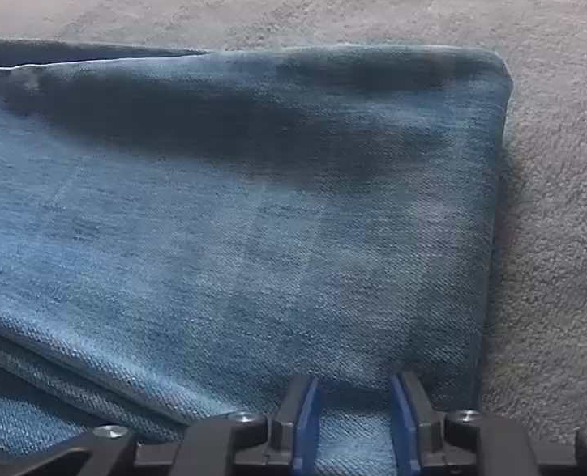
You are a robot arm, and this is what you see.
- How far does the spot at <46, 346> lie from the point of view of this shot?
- ~16.7 cm
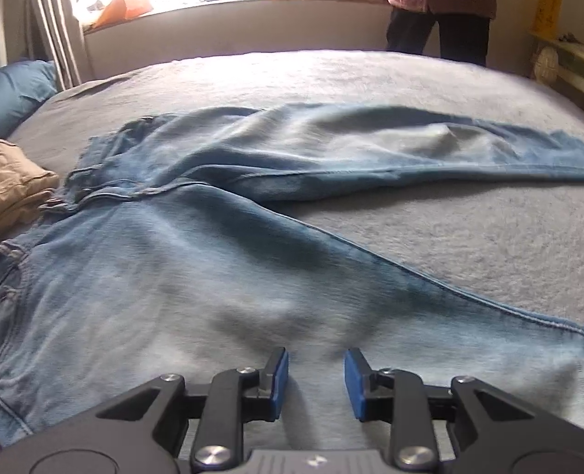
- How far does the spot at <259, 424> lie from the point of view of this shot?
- ~14.2 cm
